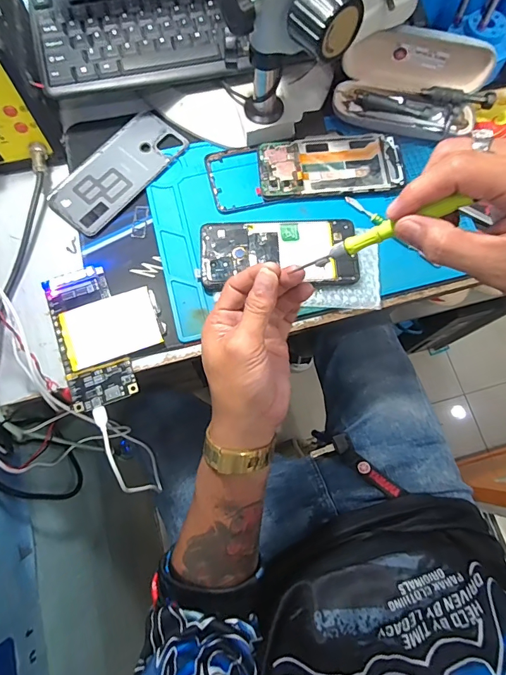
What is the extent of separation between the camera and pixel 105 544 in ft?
2.178

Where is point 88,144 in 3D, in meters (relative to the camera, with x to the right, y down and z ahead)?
(-0.193, -0.227, 0.476)

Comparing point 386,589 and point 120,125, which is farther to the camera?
point 120,125

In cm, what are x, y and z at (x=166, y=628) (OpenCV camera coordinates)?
(-7.4, 25.0, 34.8)

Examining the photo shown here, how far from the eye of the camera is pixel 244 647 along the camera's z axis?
0.336 meters

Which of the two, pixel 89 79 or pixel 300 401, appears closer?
pixel 89 79

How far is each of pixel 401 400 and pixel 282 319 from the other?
0.270 meters

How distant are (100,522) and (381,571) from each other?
0.484 metres

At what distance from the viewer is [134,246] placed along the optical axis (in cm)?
43.7

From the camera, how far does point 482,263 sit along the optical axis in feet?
0.724

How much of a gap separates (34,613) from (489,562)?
496 mm

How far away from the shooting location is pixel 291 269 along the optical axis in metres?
0.306

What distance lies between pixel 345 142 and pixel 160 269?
25.5cm

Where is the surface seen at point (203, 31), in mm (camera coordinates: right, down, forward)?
(-54, -336, 445)

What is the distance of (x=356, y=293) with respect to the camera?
1.382ft

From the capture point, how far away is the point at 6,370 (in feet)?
1.315

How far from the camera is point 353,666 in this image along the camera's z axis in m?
0.314

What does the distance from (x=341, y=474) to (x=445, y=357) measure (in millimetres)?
760

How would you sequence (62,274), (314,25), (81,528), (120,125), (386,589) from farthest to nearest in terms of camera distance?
(81,528) > (120,125) > (62,274) > (386,589) > (314,25)

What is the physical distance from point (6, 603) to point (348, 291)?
1.505 ft

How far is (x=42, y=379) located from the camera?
15.02 inches

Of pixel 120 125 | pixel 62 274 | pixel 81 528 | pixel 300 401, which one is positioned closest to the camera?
pixel 62 274

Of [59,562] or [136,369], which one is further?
[59,562]
